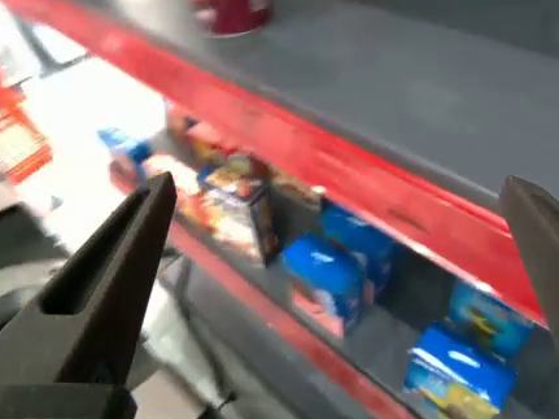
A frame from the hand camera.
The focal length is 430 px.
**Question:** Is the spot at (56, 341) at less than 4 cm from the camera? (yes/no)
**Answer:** No

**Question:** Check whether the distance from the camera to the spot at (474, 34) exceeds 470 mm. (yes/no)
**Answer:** No

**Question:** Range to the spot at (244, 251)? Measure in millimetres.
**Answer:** Approximately 654 mm.

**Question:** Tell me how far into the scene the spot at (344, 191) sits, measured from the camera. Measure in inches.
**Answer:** Somewhere near 10.3 in.

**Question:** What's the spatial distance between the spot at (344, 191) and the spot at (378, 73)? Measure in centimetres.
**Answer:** That's roughly 9.0 cm.

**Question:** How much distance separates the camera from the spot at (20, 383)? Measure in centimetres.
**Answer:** 6.6 cm or so.

